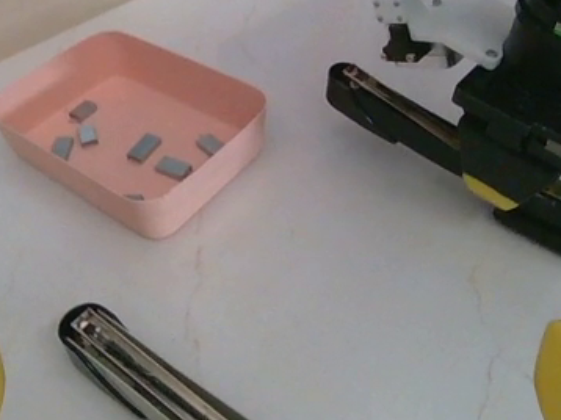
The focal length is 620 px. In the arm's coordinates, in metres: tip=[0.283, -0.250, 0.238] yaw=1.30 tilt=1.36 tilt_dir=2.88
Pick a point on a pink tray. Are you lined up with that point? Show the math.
Pink tray: at (226, 160)
Going straight down, the gripper lands: below the image
Offset right in the image ~ -0.034 m
Offset up in the image ~ 0.257 m
Image right, in the arm's axes = (cos(yaw), sin(yaw)) = (cos(1.30), sin(1.30)) = (0.267, 0.964)
Image up, in the arm's axes = (-sin(yaw), cos(yaw)) = (-0.964, 0.267)
Move = offset right * image right + offset up * image up = -0.034 * (0.267, 0.964) + 0.257 * (-0.964, 0.267) = (-0.257, 0.036) m
Goal = tip + move = (0.283, -0.250) + (-0.257, 0.036) = (0.026, -0.214) m
Distance to move = sqrt((-0.257)**2 + 0.036**2) = 0.260 m
Lined up (within 0.02 m)? 0.260 >= 0.02, so no
